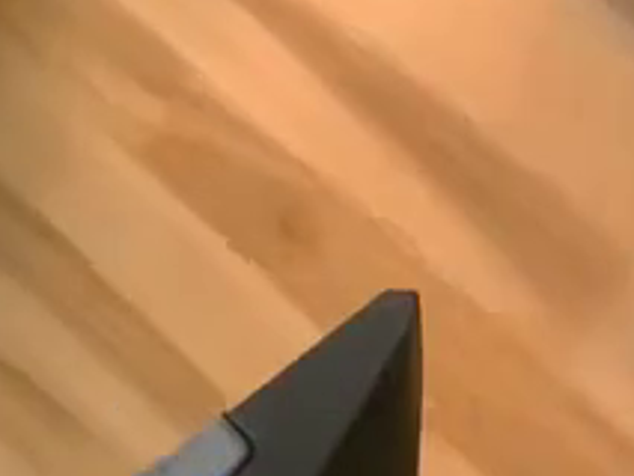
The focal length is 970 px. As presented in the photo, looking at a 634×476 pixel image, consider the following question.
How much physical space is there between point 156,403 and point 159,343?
0.02m

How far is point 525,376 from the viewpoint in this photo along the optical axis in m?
0.28

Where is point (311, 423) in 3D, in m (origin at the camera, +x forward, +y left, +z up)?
(0.074, 0.000, -0.014)

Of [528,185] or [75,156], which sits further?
[75,156]

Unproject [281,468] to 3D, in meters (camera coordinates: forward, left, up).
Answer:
(0.067, 0.002, -0.015)

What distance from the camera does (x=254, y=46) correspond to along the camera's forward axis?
335 mm

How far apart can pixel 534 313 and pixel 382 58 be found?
0.09m

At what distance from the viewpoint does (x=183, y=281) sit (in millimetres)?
360

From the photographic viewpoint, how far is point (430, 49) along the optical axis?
0.969 feet

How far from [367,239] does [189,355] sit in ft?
0.29

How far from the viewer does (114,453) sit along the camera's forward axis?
38.7 centimetres

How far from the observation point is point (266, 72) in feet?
1.09

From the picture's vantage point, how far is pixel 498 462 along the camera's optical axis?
28.9 cm

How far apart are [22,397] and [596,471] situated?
0.24 m

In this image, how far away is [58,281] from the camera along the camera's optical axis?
399 millimetres

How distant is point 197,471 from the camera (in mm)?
68

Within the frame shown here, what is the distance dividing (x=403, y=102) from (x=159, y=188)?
0.348ft

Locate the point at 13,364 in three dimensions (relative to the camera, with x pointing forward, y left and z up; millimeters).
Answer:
(417, 117, -49)

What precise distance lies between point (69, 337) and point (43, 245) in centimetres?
3.7
